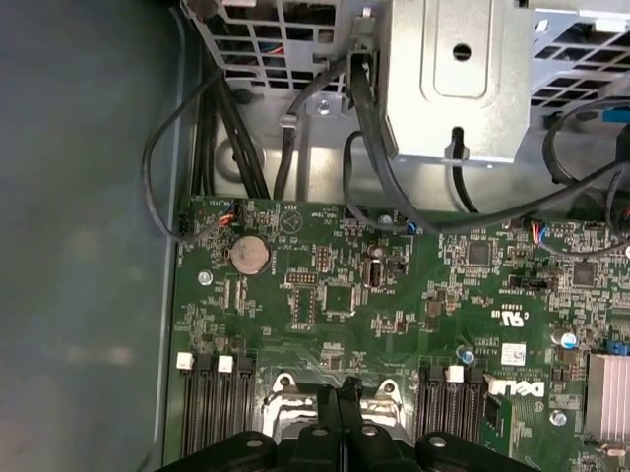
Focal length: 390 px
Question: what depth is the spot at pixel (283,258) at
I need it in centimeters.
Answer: Approximately 21.1 cm.

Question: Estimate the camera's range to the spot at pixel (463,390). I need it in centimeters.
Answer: About 20.5 cm.

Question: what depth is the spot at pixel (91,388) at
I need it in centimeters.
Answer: Around 13.8 cm.

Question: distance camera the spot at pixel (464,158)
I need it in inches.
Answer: Its depth is about 5.1 in.

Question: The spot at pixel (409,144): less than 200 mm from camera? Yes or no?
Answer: yes

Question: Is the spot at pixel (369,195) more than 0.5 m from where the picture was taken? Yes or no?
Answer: no

